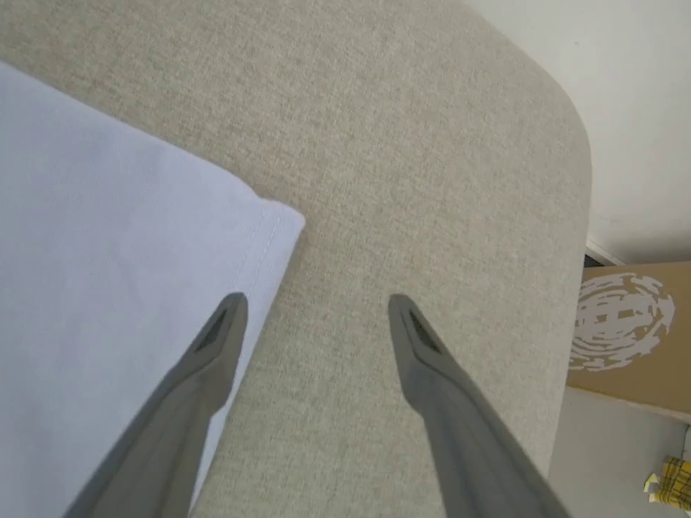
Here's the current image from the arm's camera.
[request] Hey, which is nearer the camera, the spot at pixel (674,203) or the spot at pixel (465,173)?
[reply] The spot at pixel (465,173)
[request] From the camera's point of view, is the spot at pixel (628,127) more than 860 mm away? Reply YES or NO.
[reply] NO
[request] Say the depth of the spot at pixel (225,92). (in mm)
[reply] 150 mm
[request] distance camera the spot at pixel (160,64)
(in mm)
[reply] 139 mm
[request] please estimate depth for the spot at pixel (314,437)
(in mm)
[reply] 156 mm
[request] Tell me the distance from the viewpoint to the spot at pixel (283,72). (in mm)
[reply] 165 mm
